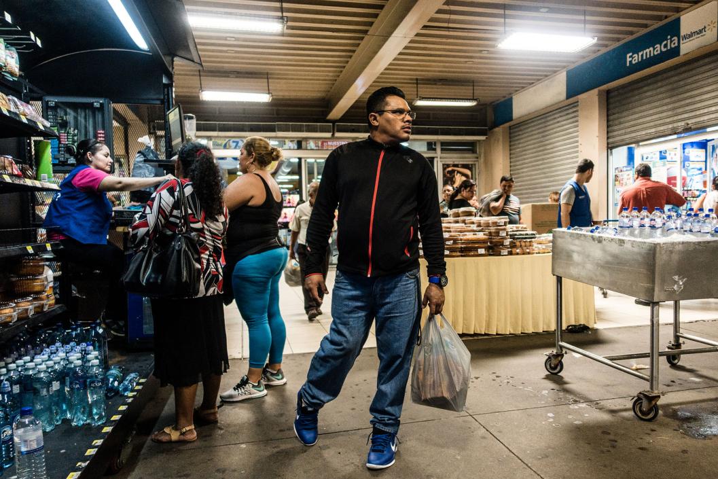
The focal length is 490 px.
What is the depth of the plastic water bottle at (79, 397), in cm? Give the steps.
Edges: (78, 361), (79, 426)
Real size ≈ 32.1 cm
Size in pixels = √((79 - 78)² + (426 - 361)²) = 65 px
Depth = focal length · real size / size in pixels = 490 · 32.1 / 65 = 242.0 cm
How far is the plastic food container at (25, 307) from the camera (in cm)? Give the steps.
Edges: (22, 297), (26, 318)
Real size ≈ 11.9 cm
Size in pixels = √((26 - 22)² + (318 - 297)²) = 21 px
Depth = focal length · real size / size in pixels = 490 · 11.9 / 21 = 277.7 cm
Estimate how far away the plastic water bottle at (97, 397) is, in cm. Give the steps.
Edges: (95, 359), (97, 426)
Real size ≈ 33.1 cm
Size in pixels = √((97 - 95)² + (426 - 359)²) = 67 px
Depth = focal length · real size / size in pixels = 490 · 33.1 / 67 = 242.1 cm
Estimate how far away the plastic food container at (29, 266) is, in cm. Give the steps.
Edges: (15, 267), (44, 265)
Real size ≈ 18.3 cm
Size in pixels = √((44 - 15)² + (267 - 265)²) = 29 px
Depth = focal length · real size / size in pixels = 490 · 18.3 / 29 = 309.2 cm
